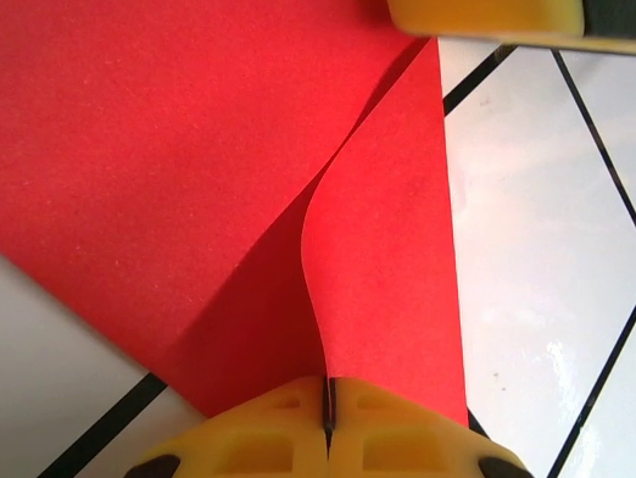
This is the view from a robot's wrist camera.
<question>In this picture, how far from the camera is the spot at pixel <194, 103> in millimetres?</question>
<answer>~86 mm.</answer>
<question>For this image, determine the depth of the spot at pixel <82, 67>. In millimetres, please.</question>
<answer>~77 mm.</answer>
<question>How far into the scene is the spot at pixel <462, 303>, counting from the camera in millimetres?</question>
<answer>~120 mm.</answer>
<question>the depth at the spot at pixel <587, 228> in millimetres?</question>
<answer>~150 mm.</answer>
<question>Determine whether the spot at pixel <619, 309> is positioned at a distance of less than 360 mm from the camera. (yes/no)</question>
<answer>Yes.</answer>
<question>In the actual world, the spot at pixel <561, 283> is how far from the spot at pixel <21, 435> in millimetres?</question>
<answer>~136 mm.</answer>
<question>How far away does the spot at pixel <561, 283> sit from the point where this was shot in millimetres?</question>
<answer>~141 mm.</answer>
<question>please estimate depth for the spot at pixel <21, 435>
In millimetres, please.</question>
<answer>~72 mm.</answer>
